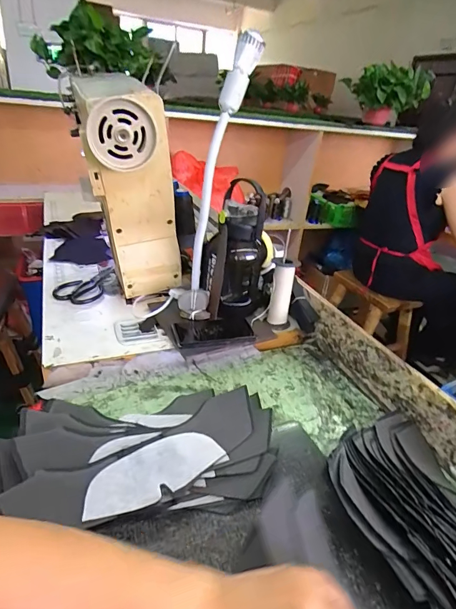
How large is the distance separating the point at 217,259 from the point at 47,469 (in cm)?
47.1

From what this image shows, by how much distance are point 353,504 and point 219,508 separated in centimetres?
15.0

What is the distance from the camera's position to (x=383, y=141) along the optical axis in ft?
7.48

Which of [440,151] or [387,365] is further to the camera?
[440,151]

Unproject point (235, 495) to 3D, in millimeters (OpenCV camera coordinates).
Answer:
(9, 226, 449)

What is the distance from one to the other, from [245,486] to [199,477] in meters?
0.06

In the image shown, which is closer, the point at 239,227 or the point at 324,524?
the point at 324,524

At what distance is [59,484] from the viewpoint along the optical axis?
16.33 inches

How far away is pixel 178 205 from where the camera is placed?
0.85 meters

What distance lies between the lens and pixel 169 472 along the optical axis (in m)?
0.43

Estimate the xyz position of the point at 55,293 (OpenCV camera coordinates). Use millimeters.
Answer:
(-377, -24, 830)

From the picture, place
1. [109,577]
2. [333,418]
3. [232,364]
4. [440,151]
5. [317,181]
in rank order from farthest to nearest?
[317,181], [440,151], [232,364], [333,418], [109,577]

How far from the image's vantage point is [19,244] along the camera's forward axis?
66.47 inches

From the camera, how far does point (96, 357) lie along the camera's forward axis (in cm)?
66.4

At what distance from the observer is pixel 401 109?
2285mm

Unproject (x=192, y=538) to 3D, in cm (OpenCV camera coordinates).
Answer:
(-3.8, 25.2, 40.8)

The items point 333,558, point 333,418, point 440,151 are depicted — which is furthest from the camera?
point 440,151

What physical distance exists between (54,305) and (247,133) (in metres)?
1.60

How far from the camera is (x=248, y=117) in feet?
6.31

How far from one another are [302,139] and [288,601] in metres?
2.29

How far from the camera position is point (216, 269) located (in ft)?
2.53

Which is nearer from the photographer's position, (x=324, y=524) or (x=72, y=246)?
(x=324, y=524)

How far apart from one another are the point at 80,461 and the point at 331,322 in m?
0.53
